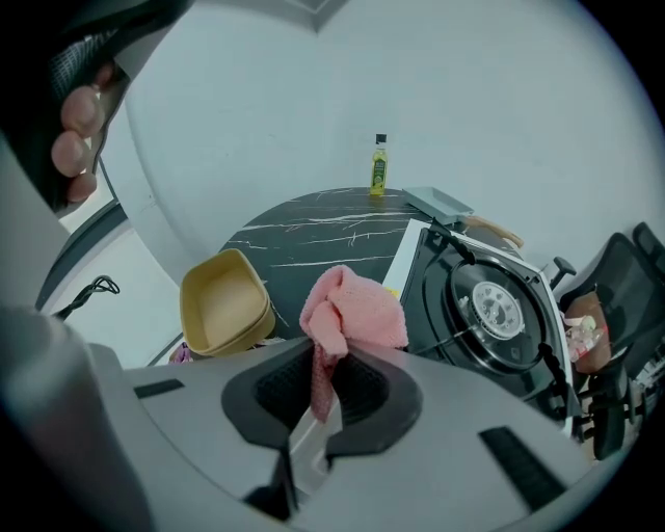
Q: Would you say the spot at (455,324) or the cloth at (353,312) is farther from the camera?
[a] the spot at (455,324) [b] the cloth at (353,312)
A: a
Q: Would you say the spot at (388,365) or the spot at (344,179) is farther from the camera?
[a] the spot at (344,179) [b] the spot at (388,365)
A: a
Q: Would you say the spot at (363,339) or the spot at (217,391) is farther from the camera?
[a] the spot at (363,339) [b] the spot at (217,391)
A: a
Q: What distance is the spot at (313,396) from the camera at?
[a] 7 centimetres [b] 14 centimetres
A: a
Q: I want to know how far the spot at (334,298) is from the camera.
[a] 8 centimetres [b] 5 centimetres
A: a
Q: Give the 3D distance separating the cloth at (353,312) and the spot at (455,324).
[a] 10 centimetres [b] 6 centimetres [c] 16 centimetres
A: a
